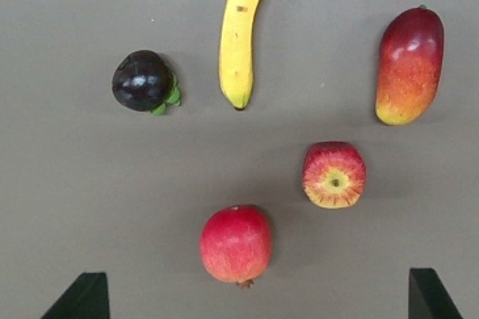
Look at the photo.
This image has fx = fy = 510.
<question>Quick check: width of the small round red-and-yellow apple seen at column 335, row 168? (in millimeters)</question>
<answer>62 mm</answer>
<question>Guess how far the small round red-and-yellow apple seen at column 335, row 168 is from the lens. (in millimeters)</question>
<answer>502 mm</answer>
